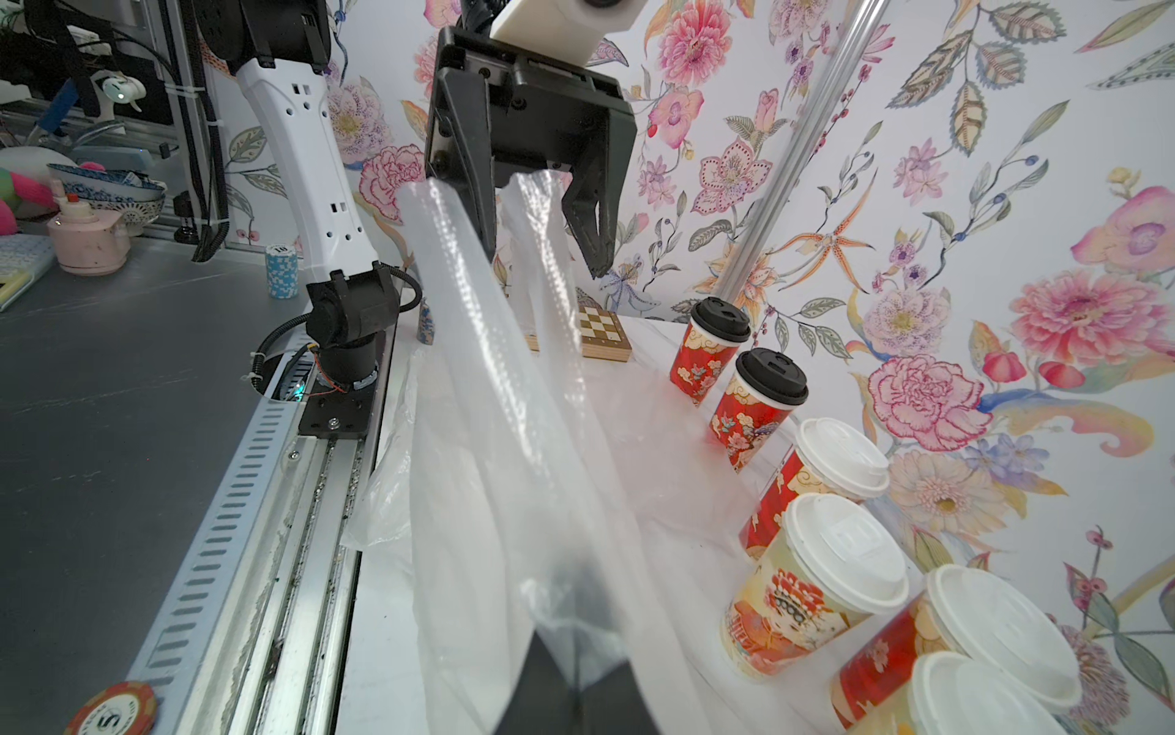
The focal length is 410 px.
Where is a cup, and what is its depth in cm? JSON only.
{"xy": [830, 572], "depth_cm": 29.6}
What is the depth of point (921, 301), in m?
0.643
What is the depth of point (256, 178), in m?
0.677
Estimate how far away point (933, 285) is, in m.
0.629
